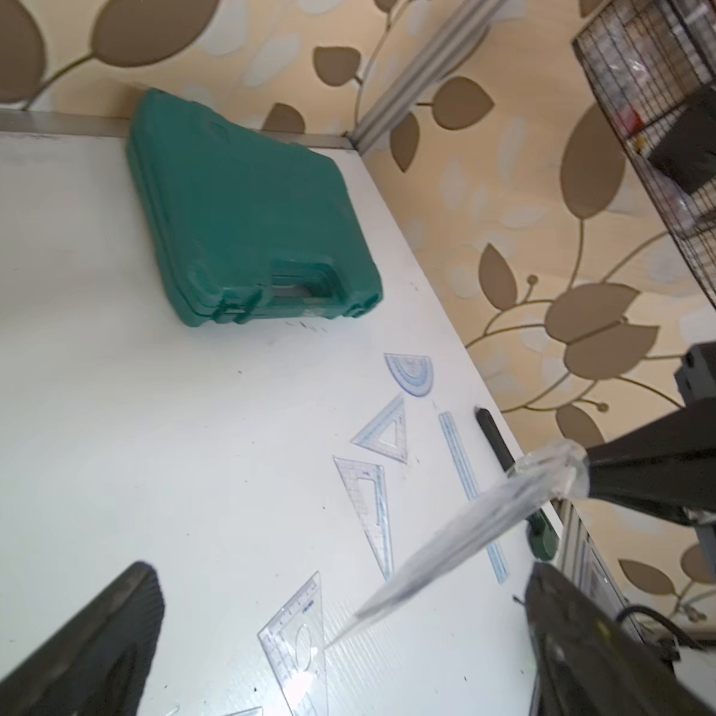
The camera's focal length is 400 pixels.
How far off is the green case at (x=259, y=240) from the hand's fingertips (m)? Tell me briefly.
My estimate: 0.309 meters.
